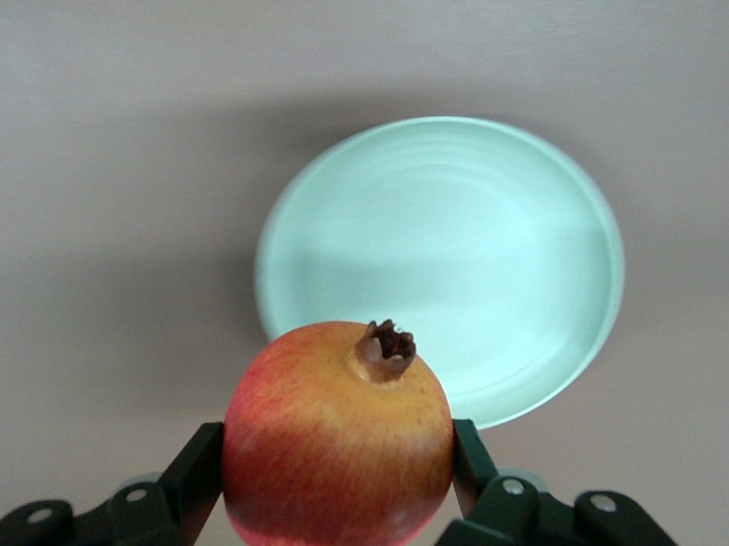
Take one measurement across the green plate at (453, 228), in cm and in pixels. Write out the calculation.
Physical size: about 22.3 cm
Edge pixels: (288, 188), (611, 326)
Size in the image = sqrt((611 - 288)^2 + (326 - 188)^2) = 351 px
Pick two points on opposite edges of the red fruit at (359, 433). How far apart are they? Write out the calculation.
Physical size: about 7.2 cm
Edge pixels: (224, 433), (451, 433)
Size in the image = 451 - 224 = 227 px
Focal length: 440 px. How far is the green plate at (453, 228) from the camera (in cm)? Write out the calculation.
Depth = focal length * physical size / size in the image = 440 * 22.3 / 351 = 28.0 cm
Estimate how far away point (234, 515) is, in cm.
13.2
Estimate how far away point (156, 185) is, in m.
0.297
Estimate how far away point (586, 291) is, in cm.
28.8
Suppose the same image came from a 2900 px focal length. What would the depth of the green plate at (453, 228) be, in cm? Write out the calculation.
Depth = focal length * physical size / size in the image = 2900 * 22.3 / 351 = 184.2 cm
